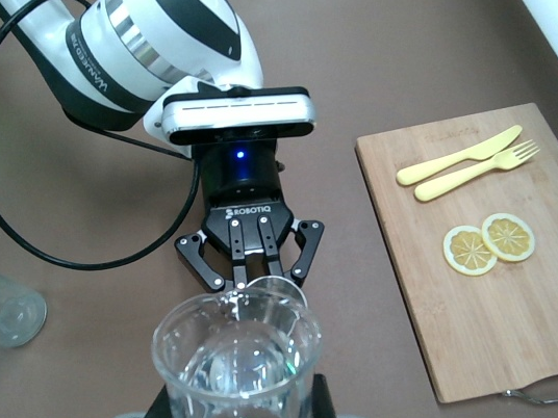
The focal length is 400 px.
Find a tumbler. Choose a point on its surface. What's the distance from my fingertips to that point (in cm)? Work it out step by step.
Where the fingertips would meet: pixel (249, 395), depth ≈ 16.4 cm
Tumbler: pixel (238, 383), depth ≈ 14.4 cm
Forward = object depth - fingertip depth = 14.4 - 16.4 = -2.0 cm
Right of the fingertips ≈ -0.3 cm
Down from the fingertips ≈ -1.2 cm
Distance = √(forward² + right² + down²) = √((-2.0)² + (-0.3)² + (-1.2)²) = 2.4 cm
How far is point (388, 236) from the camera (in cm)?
46.1
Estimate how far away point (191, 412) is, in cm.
12.5
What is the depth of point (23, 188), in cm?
55.5
